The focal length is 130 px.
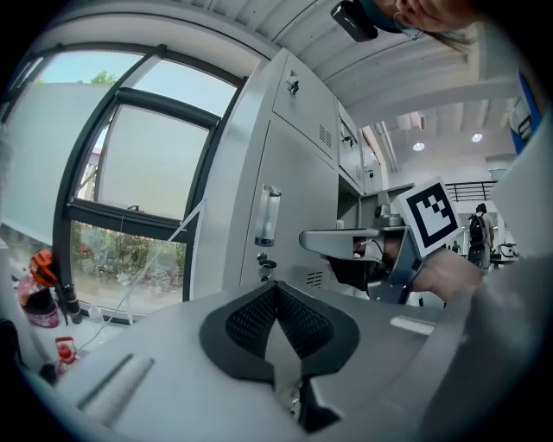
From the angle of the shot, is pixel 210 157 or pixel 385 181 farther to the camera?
pixel 385 181

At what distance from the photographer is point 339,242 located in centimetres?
13.7

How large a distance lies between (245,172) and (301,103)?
312 millimetres

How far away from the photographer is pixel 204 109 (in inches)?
30.50

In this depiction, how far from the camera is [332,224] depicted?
37.8 cm

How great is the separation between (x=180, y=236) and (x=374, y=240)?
90.2 centimetres

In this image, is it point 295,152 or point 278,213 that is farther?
point 295,152

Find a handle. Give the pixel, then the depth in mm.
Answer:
(267, 216), 236 mm

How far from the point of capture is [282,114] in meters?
0.26

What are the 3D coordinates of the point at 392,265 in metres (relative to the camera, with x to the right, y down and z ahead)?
(0.118, 0.048, 0.103)

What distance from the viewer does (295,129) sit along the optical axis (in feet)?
0.95

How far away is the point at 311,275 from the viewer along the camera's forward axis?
1.038ft

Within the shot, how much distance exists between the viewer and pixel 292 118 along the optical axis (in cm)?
28.5

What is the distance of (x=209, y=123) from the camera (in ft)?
2.62

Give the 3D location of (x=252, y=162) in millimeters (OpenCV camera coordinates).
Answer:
(-42, -100, 219)

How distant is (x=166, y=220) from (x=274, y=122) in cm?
84.5

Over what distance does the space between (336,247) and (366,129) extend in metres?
5.23

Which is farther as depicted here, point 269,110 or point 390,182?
point 390,182

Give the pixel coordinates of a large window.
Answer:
(129,173)
